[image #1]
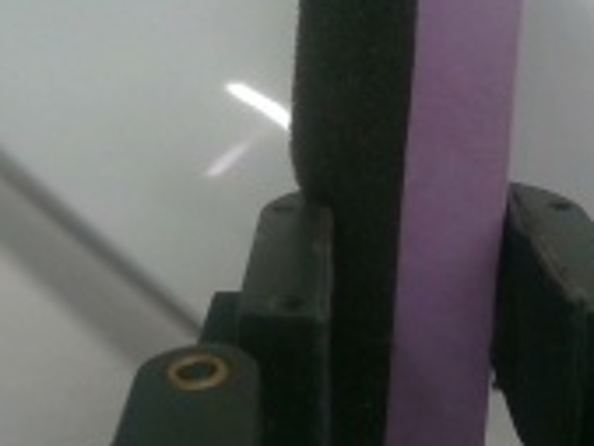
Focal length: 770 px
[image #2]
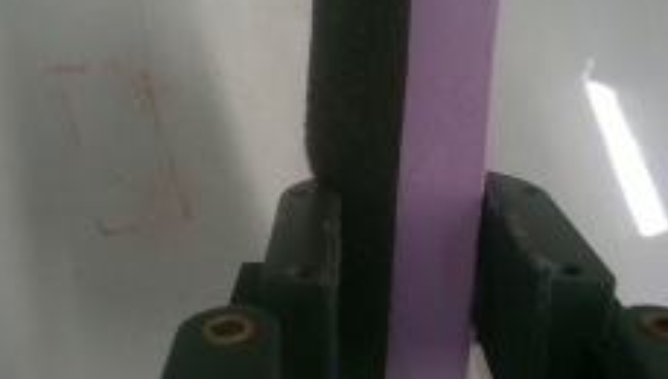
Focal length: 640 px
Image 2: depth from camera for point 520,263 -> 0.077 m
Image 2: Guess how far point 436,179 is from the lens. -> 0.092 m
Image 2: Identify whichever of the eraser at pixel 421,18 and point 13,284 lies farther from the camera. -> point 13,284
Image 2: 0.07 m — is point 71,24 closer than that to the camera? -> no
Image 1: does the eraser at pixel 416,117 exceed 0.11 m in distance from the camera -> no
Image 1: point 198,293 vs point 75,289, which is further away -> point 75,289
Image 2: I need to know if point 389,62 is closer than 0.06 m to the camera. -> no
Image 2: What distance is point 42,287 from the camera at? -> 0.135 m
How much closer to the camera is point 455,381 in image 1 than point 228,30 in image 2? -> 0.100 m
